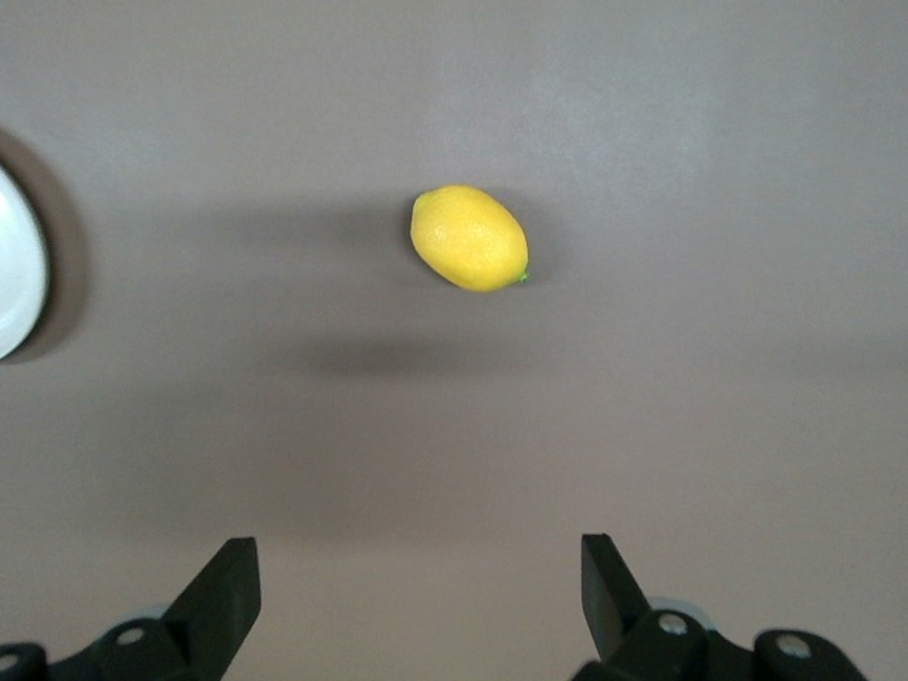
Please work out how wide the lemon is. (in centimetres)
I'd put it at 6.8 cm.

